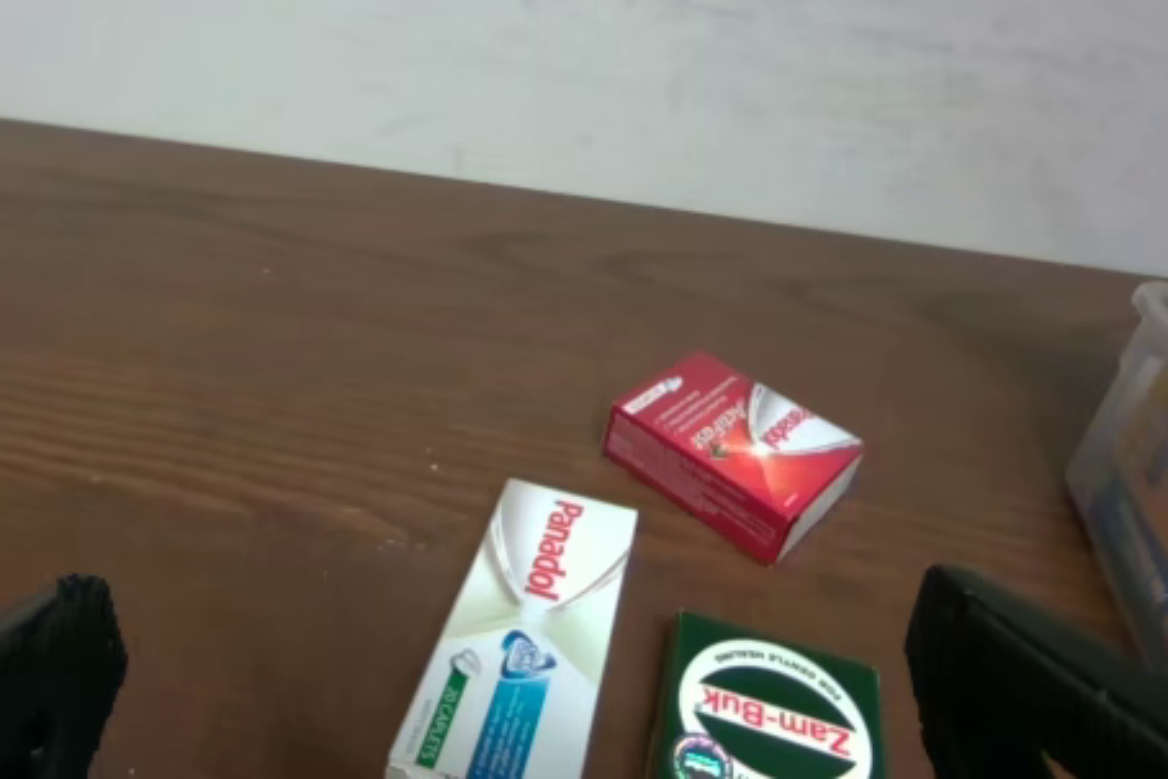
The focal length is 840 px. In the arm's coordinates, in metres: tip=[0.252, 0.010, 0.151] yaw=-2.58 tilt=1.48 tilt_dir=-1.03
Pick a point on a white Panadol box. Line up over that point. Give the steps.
White Panadol box: at (497, 726)
Going straight down, the gripper lands: below the image
Error right in the image ≈ 0.020 m
Error up in the image ≈ 0.074 m
Image right, in the arm's axes = (cos(yaw), sin(yaw)) = (cos(-2.58), sin(-2.58)) = (-0.846, -0.533)
Image up, in the arm's axes = (-sin(yaw), cos(yaw)) = (0.533, -0.846)
Move = error right × image right + error up × image up = 0.020 × (-0.846, -0.533) + 0.074 × (0.533, -0.846) = (0.023, -0.073) m
New position = tip + move = (0.252, 0.010) + (0.023, -0.073) = (0.275, -0.063) m
Distance to move = √(0.023² + (-0.073)²) = 0.077 m
Lined up before moving (within 0.02 m)? 0.077 ≥ 0.02, so no
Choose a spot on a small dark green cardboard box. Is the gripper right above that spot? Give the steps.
Small dark green cardboard box: at (765, 700)
Going straight down, the gripper lands: below the image
Error right in the image ≈ 0.102 m
Error up in the image ≈ 0.088 m
Image right, in the arm's axes = (cos(yaw), sin(yaw)) = (cos(-2.58), sin(-2.58)) = (-0.846, -0.533)
Image up, in the arm's axes = (-sin(yaw), cos(yaw)) = (0.533, -0.846)
Move = error right × image right + error up × image up = 0.102 × (-0.846, -0.533) + 0.088 × (0.533, -0.846) = (-0.039, -0.129) m
New position = tip + move = (0.252, 0.010) + (-0.039, -0.129) = (0.213, -0.119) m
Distance to move = √((-0.039)² + (-0.129)²) = 0.135 m
Lined up (within 0.02 m)? 0.135 ≥ 0.02, so no
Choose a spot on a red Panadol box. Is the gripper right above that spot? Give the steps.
Red Panadol box: at (721, 443)
Going straight down, the gripper lands: below the image
Error right in the image ≈ 0.113 m
Error up in the image ≈ 0.202 m
Image right, in the arm's axes = (cos(yaw), sin(yaw)) = (cos(-2.58), sin(-2.58)) = (-0.846, -0.533)
Image up, in the arm's axes = (-sin(yaw), cos(yaw)) = (0.533, -0.846)
Move = error right × image right + error up × image up = 0.113 × (-0.846, -0.533) + 0.202 × (0.533, -0.846) = (0.012, -0.231) m
New position = tip + move = (0.252, 0.010) + (0.012, -0.231) = (0.264, -0.221) m
Distance to move = √(0.012² + (-0.231)²) = 0.231 m
Lined up (within 0.02 m)? 0.231 ≥ 0.02, so no
